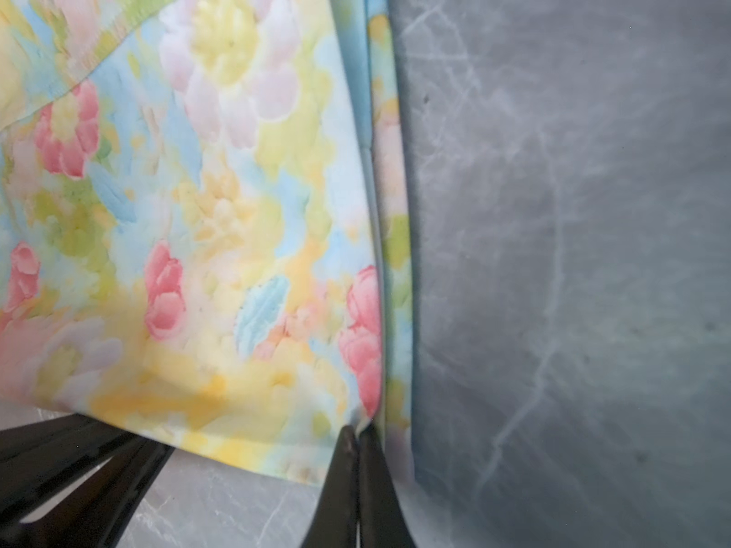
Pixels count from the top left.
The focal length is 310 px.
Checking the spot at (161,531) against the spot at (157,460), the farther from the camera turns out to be the spot at (161,531).
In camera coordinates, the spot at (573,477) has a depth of 80 millimetres.
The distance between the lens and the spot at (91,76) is 124 millimetres.
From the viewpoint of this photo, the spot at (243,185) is 101 millimetres away.
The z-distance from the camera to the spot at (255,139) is 96 millimetres.
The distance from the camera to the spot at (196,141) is 106 millimetres.
